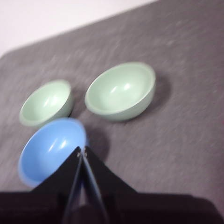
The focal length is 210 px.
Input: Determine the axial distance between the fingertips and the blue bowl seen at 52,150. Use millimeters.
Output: About 257mm
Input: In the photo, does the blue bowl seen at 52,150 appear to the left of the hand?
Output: Yes
